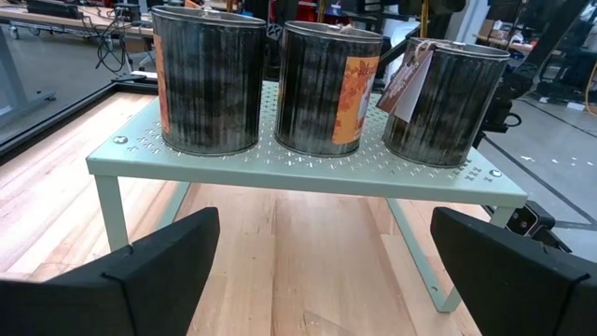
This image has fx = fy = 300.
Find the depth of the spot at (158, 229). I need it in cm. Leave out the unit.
37.1
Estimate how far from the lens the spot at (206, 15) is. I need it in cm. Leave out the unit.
20.4
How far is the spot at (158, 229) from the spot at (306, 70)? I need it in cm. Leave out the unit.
27.9
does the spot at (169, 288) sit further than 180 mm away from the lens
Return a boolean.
False
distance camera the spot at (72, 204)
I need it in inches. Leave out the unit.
15.1
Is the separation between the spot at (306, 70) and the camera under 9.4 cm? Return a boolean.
False
